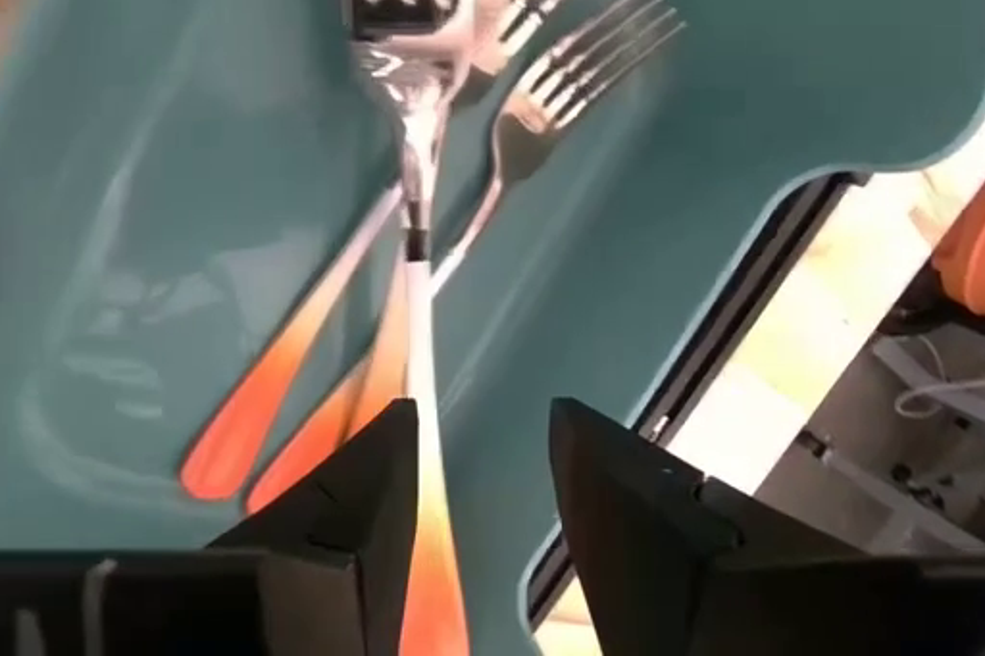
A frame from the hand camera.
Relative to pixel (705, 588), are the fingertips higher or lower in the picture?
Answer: Higher.
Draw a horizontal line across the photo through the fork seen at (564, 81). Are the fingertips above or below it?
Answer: Below.
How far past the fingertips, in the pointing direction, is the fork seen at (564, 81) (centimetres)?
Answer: 7.8 cm.
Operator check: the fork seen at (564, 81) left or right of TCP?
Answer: Right.
